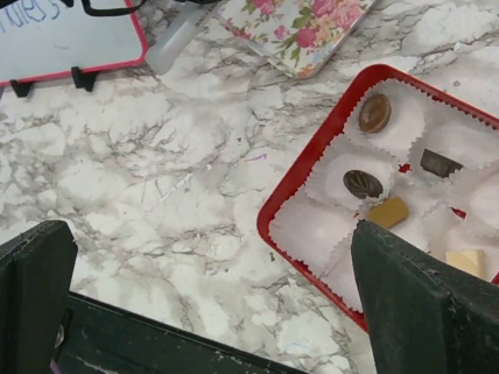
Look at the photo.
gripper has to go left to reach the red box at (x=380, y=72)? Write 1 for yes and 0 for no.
0
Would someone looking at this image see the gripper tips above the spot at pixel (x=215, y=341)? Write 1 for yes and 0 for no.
1
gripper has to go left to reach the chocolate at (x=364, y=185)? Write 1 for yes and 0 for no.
0
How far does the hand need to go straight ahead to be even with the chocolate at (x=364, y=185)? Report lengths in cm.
19.6cm
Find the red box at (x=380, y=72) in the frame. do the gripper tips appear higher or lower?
lower
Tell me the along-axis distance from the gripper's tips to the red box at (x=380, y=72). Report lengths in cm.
26.8cm
